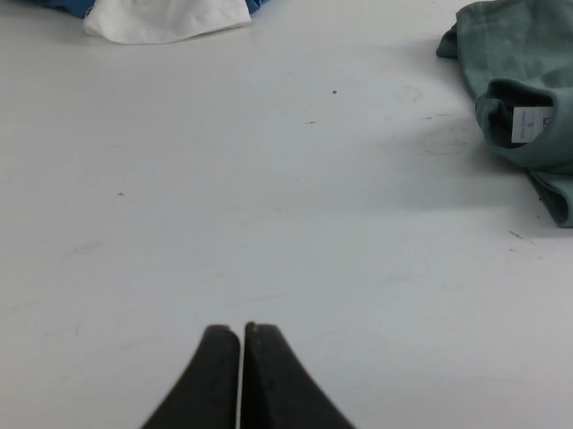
the surface at column 484, row 219 distance from viewpoint (mm)	352
the white label at pixel column 530, row 123 distance from viewpoint (mm)	352
the surface at column 427, row 256 distance from viewpoint (mm)	329
the surface at column 91, row 292 distance from viewpoint (mm)	301
the surface at column 132, row 335 distance from viewpoint (mm)	282
